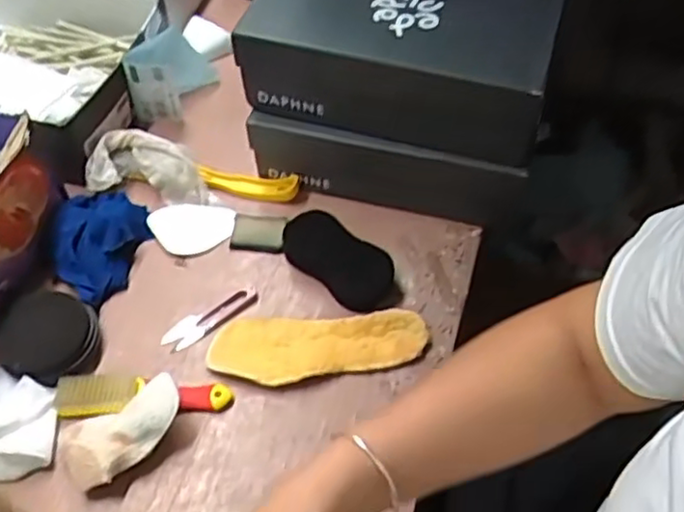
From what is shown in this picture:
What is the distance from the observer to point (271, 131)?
724mm

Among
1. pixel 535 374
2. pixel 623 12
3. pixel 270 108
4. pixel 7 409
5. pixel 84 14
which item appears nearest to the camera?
pixel 535 374

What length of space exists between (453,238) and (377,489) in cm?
39.2

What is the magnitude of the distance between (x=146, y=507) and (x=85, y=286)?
0.23 meters

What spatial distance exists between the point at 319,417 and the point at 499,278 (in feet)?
1.88

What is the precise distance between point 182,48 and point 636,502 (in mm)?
719

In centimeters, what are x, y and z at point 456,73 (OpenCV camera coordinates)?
(10.4, -16.4, 61.7)

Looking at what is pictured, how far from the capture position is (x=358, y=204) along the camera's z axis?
76.4 cm

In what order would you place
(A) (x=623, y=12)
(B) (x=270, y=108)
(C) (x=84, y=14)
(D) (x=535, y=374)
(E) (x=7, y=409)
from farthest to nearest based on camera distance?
(A) (x=623, y=12) > (C) (x=84, y=14) > (B) (x=270, y=108) > (E) (x=7, y=409) > (D) (x=535, y=374)

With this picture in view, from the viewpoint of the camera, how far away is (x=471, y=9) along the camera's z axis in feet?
2.21

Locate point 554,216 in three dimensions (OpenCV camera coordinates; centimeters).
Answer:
(36.1, -6.7, 116.3)

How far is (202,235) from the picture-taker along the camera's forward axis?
29.43 inches

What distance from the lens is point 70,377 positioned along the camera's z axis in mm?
629

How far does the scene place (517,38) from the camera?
642 mm

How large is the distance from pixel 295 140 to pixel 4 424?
1.273ft

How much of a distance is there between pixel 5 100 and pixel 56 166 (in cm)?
14.8

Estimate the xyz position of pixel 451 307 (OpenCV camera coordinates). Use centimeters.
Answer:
(11.2, 5.2, 69.4)

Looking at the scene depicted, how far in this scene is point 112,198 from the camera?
0.74 metres

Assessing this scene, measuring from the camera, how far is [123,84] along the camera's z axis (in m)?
0.79

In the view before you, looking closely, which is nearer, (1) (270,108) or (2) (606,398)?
(2) (606,398)

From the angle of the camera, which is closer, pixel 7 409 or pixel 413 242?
pixel 7 409

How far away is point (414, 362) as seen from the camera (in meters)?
0.65

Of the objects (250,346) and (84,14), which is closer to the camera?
(250,346)
